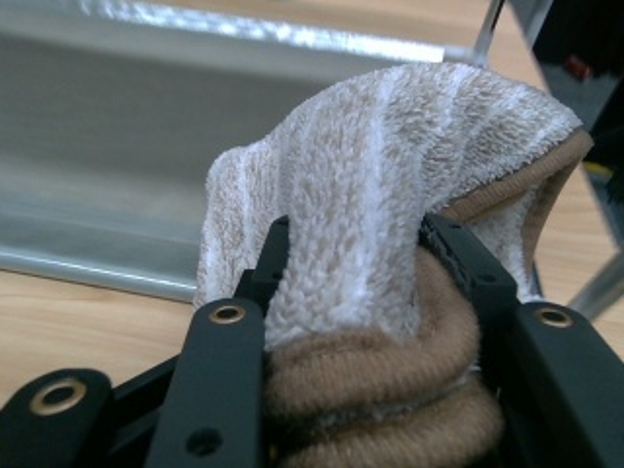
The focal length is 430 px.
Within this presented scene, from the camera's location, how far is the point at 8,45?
1.009ft

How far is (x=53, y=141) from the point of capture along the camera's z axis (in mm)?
238

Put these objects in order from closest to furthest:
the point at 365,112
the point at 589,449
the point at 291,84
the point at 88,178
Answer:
the point at 589,449 < the point at 365,112 < the point at 88,178 < the point at 291,84

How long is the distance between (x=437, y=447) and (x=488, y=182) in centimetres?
7.9

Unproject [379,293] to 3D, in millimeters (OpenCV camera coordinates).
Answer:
(12, 10, 74)

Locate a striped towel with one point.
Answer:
[377, 184]

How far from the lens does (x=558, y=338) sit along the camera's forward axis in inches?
2.56

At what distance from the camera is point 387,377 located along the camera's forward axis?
0.065m

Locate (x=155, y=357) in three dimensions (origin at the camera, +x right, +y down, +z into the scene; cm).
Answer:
(-5.7, 4.5, 15.6)

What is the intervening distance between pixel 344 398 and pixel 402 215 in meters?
0.037

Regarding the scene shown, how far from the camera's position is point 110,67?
29.8 centimetres

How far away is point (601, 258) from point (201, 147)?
0.219m

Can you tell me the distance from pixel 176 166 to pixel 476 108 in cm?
16.6

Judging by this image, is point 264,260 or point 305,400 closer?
point 305,400

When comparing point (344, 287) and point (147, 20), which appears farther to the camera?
point (147, 20)

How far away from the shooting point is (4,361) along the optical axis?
15.2cm

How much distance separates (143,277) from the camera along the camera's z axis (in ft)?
0.590

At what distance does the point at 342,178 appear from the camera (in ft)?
0.283
